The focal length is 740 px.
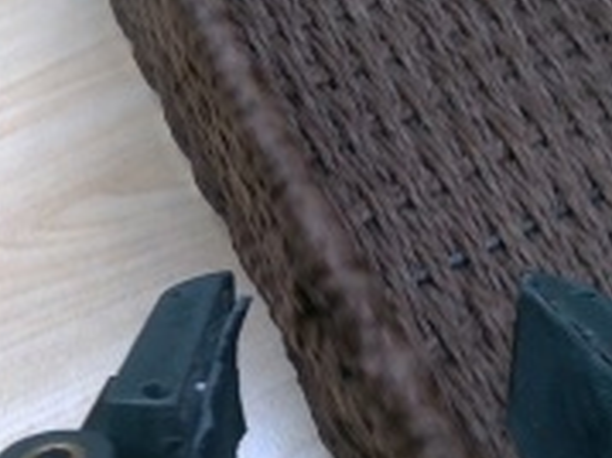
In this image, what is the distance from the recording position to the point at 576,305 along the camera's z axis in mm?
89

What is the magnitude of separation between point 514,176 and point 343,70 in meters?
0.066

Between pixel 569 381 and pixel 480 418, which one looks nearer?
pixel 569 381

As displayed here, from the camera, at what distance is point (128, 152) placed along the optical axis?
24.6cm

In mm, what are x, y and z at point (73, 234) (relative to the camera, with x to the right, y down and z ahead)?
(-72, 2, 231)

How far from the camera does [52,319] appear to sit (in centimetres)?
21.7

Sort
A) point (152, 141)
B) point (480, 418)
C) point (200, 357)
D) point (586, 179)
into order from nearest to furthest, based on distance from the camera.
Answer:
1. point (200, 357)
2. point (480, 418)
3. point (586, 179)
4. point (152, 141)

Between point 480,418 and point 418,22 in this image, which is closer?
point 480,418

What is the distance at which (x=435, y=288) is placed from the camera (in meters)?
0.208

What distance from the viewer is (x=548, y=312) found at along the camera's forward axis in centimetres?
8.8

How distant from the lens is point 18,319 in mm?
217

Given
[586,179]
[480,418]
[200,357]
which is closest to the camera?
[200,357]

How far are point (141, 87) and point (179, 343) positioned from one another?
0.190 meters

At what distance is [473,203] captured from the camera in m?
0.222

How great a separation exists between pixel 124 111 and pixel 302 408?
0.120 meters

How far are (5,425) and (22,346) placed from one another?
0.023m

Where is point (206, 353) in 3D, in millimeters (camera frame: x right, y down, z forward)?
(-12, 15, 85)

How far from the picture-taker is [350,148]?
23.4 cm

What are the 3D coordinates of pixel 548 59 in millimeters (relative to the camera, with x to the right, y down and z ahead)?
(80, -55, 250)

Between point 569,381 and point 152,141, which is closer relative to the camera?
point 569,381

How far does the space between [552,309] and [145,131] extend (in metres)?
0.186

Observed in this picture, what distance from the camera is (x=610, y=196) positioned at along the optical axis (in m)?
0.223
